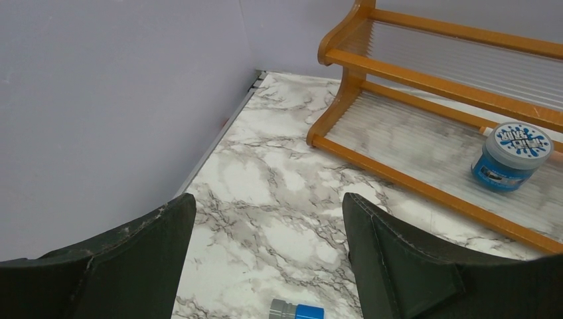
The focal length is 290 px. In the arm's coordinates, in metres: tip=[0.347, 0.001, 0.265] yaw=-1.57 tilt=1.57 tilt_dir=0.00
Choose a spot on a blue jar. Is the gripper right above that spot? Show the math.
Blue jar: pixel (516, 149)
Spot straight below the gripper: (296, 309)
Offset right in the image ≈ 0.277 m
Offset up in the image ≈ 0.149 m
Image right, in the arm's axes = (cos(yaw), sin(yaw)) = (cos(-1.57), sin(-1.57)) = (0.001, -1.000)
Image up, in the arm's axes = (-sin(yaw), cos(yaw)) = (1.000, 0.001)
Move = offset right * image right + offset up * image up = 0.277 * (0.001, -1.000) + 0.149 * (1.000, 0.001) = (0.149, -0.277) m
Target = tip + move = (0.347, 0.001) + (0.149, -0.277) = (0.496, -0.276) m
Distance to move = sqrt(0.149^2 + (-0.277)^2) = 0.315 m
Lined up (within 0.02 m)? 0.315 >= 0.02, so no
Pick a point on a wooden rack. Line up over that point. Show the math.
Wooden rack: pixel (346, 44)
Spot straight below the gripper: (296, 309)
Offset right in the image ≈ 0.094 m
Offset up in the image ≈ 0.320 m
Image right, in the arm's axes = (cos(yaw), sin(yaw)) = (cos(-1.57), sin(-1.57)) = (0.001, -1.000)
Image up, in the arm's axes = (-sin(yaw), cos(yaw)) = (1.000, 0.001)
Move = offset right * image right + offset up * image up = 0.094 * (0.001, -1.000) + 0.320 * (1.000, 0.001) = (0.320, -0.094) m
Target = tip + move = (0.347, 0.001) + (0.320, -0.094) = (0.667, -0.093) m
Distance to move = sqrt(0.320^2 + (-0.094)^2) = 0.334 m
Lined up already (within 0.02 m)? 0.334 >= 0.02, so no
